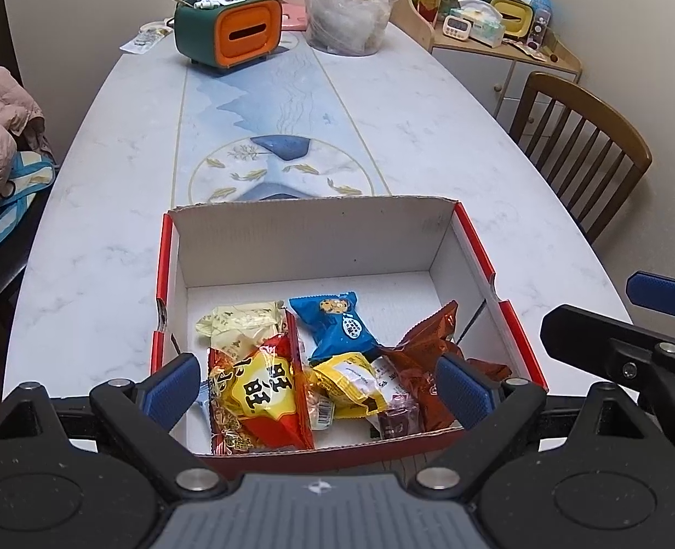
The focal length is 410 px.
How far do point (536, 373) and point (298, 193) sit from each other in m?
0.373

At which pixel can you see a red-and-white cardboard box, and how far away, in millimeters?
[312, 235], 396 millimeters

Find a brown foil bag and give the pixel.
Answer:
(426,355)

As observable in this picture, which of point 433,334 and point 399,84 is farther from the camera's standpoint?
point 399,84

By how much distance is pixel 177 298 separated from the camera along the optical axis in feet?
1.118

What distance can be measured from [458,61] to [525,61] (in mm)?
246

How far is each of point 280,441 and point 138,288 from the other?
24.7cm

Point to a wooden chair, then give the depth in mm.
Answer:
[581, 141], 1049 mm

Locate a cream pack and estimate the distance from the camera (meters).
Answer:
[241,323], 0.351 meters

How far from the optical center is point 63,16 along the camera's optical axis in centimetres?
87.3

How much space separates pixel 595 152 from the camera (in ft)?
3.350

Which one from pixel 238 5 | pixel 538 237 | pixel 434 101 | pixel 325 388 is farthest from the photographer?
pixel 434 101

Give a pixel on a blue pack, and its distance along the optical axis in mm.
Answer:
[336, 326], 359 mm

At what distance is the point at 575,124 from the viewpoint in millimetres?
1049

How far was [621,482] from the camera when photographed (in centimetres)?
4.8

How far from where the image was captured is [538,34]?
3.667 feet

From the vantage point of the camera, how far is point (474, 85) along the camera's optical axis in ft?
3.572

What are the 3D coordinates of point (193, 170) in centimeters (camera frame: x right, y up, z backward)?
(-20.3, 14.5, -54.0)

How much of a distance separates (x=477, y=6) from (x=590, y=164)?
0.586 metres

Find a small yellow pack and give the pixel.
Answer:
(348, 382)

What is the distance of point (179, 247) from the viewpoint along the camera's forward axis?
0.368 m

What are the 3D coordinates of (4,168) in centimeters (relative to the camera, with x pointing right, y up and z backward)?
(-81.3, 25.3, -73.2)

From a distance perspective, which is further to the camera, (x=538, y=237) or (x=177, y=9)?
(x=177, y=9)
